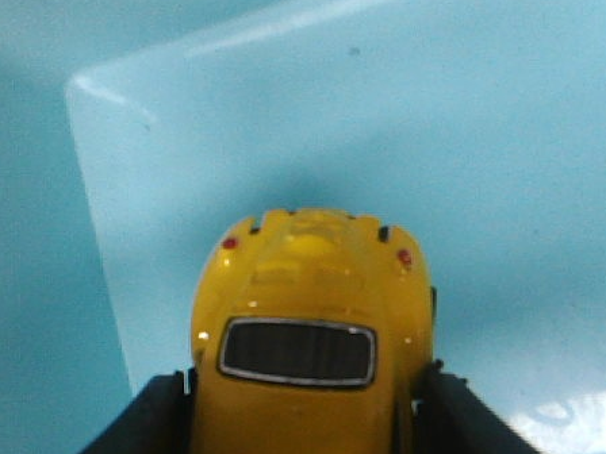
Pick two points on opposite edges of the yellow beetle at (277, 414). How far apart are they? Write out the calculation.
Actual size ≈ 3.8 cm
Edge pixels: (195, 413), (411, 417)
Size in the image = √((411 − 195)² + (417 − 413)²) = 216 px
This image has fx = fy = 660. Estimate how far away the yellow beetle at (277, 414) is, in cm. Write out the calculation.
Depth = focal length × actual size / size in the image = 660 × 3.8 / 216 = 11.6 cm
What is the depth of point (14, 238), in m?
0.210
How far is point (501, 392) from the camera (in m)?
0.229
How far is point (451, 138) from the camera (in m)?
0.234
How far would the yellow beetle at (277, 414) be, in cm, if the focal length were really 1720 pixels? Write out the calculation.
Depth = focal length × actual size / size in the image = 1720 × 3.8 / 216 = 30.3 cm
